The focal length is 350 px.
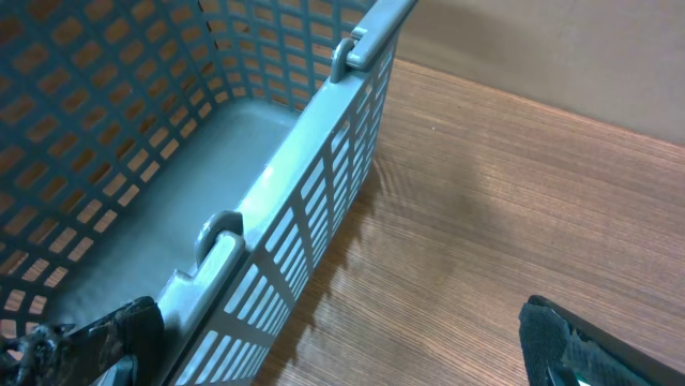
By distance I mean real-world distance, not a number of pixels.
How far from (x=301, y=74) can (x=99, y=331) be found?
363 mm

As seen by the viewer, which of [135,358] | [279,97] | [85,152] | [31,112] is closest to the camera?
[135,358]

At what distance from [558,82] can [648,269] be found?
25.4 cm

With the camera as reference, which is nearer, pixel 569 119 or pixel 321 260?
pixel 321 260

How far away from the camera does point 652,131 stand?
45.5 centimetres

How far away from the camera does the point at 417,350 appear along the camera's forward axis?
0.349 meters

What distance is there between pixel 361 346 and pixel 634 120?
0.458 m

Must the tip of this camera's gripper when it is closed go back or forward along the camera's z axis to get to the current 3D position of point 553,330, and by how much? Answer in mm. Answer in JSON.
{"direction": "back", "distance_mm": 18}

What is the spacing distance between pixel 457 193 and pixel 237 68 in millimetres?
323

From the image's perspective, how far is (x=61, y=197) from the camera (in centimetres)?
32.5

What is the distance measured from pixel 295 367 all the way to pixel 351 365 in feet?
0.184

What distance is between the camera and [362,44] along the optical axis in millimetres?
177

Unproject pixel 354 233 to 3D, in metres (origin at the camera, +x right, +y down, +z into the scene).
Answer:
(0.013, 0.047, 0.416)

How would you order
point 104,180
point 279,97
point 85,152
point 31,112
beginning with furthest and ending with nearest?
point 279,97
point 104,180
point 85,152
point 31,112

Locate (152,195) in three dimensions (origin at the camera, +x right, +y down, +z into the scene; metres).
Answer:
(-0.232, 0.002, 0.420)

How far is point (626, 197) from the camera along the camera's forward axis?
1.367 ft

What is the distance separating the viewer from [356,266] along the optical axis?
396 millimetres

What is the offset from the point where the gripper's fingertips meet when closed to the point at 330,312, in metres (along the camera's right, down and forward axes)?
(-0.014, 0.094, 0.277)

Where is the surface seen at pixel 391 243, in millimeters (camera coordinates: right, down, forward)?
(55, 58, 406)

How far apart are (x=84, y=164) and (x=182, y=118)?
0.419 ft

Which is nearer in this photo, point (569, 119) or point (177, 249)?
point (177, 249)

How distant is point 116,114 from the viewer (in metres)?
0.346

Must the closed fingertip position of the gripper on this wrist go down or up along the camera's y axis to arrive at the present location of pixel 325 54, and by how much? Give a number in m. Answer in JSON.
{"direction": "up", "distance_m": 0.184}

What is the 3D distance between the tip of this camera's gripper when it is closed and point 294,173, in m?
0.069

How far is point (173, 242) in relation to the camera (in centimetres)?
39.3

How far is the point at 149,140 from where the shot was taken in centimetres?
39.8

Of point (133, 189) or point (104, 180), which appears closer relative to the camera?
point (104, 180)
